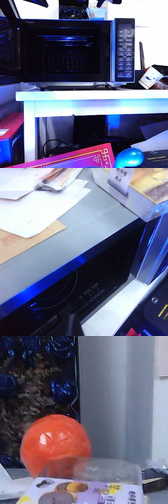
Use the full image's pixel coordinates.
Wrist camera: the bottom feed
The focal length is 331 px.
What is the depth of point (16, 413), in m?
0.611
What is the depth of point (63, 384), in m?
0.626
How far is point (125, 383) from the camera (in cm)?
72.6
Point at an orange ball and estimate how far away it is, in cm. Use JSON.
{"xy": [56, 445], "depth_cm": 33.3}
